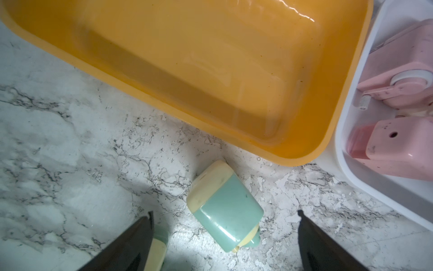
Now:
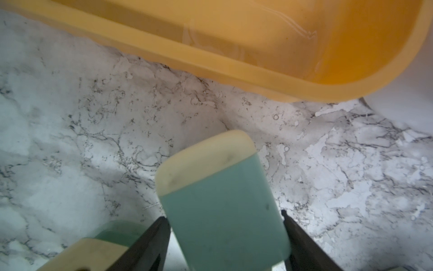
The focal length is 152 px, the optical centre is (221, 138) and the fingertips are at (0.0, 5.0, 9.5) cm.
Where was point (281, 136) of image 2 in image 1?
[261, 171]
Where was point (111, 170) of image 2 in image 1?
[140, 183]
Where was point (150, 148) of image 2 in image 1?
[172, 170]
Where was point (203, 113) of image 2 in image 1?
[211, 151]
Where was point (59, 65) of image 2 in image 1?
[112, 103]
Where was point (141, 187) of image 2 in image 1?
[162, 198]
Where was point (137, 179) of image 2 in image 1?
[159, 192]
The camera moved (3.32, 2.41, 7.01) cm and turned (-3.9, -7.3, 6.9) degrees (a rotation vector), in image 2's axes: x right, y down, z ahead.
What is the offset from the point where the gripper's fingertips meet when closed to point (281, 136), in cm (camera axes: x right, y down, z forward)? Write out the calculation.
Match in image 1: (261, 171)
Lens distortion: small, but non-square pixels can throw off triangulation
Depth ≈ 14.6 cm
Right of the camera = (x - centre x) · depth / focal length = (281 - 221) · 14.6 / 152 = 5.8 cm
Down from the camera = (y - centre y) · depth / focal length = (136 - 138) · 14.6 / 152 = -0.2 cm
Offset = (right, down, depth) - fingertips = (5.8, -0.2, 14.6) - (0.0, 5.0, 9.5) = (5.8, -5.2, 5.1) cm
Is that point where the fingertips would close? no
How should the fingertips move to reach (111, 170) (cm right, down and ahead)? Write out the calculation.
Match in image 1: (140, 183)
Lens distortion: small
Without the rotation = (140, 183) rotated by (3.9, 7.3, -6.9) degrees = (169, 177)
Parallax in x = 169 - 111 = 58 px
Pixels from centre = 169 - 221 = -52 px
Depth = (focal length · move right - pixels from centre · move ahead) / parallax = (152 · 3.32 - (-52) · 7.01) / 58 = (504.64 - (-364.52)) / 58 = 869.16 / 58 = 15.0 cm
Right of the camera ≈ -10.9 cm
Down from the camera ≈ 3.0 cm
Offset = (right, down, depth) - fingertips = (-10.9, 3.0, 15.0) - (0.0, 5.0, 9.5) = (-10.9, -2.0, 5.5) cm
Is that point where the fingertips would close? no
